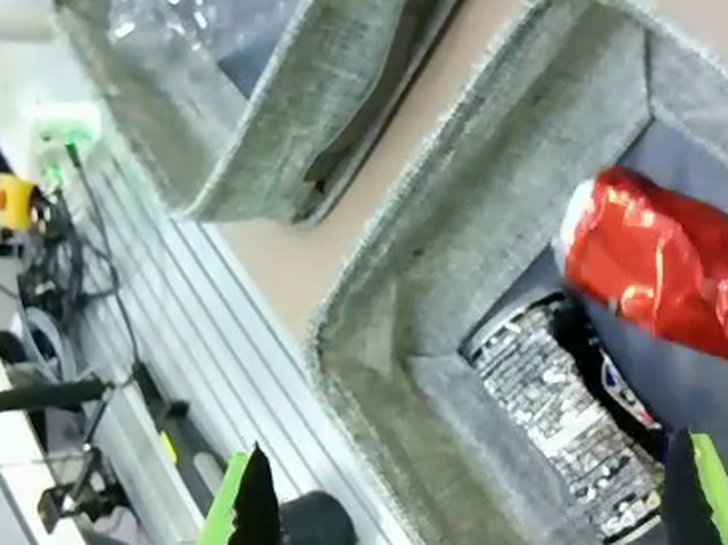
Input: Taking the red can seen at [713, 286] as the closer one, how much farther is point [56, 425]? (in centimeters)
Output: 64.0 centimetres farther.
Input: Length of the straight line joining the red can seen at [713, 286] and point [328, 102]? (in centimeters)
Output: Roughly 20.5 centimetres.
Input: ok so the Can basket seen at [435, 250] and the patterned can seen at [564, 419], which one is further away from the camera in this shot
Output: The Can basket sits farther back.
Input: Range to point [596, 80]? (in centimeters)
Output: It's 29.8 centimetres away.
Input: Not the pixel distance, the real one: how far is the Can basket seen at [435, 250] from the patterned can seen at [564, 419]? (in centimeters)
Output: That's roughly 10.4 centimetres.
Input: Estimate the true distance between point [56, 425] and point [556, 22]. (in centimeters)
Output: Around 83.0 centimetres, point to point.
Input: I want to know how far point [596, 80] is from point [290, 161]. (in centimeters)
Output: About 15.9 centimetres.
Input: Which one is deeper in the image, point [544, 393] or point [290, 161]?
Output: The more distant is point [290, 161].
